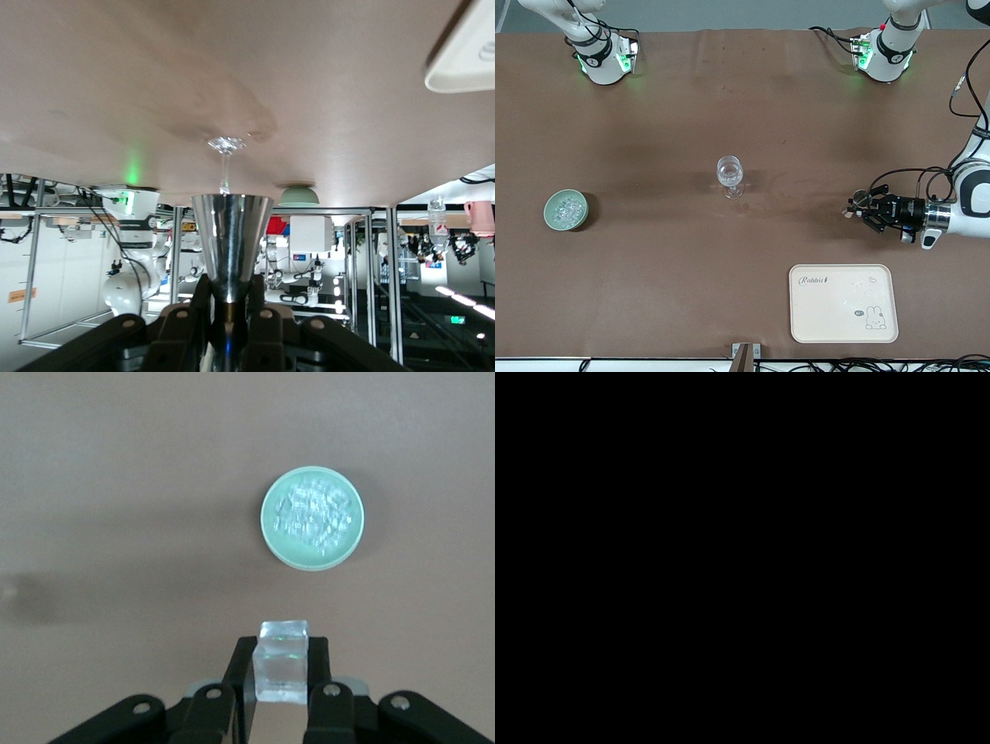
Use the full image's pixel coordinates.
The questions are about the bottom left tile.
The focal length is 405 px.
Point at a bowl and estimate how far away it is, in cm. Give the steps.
Location: (313, 516)
Endpoints: (259, 519), (363, 519)
Apparent size = 363 - 259 = 104 px
Real size: about 13.9 cm
Distance from the camera = focal length * real size / apparent size = 405 * 13.9 / 104 = 54.1 cm
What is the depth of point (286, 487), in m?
0.55
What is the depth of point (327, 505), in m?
0.55
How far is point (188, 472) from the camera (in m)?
0.57
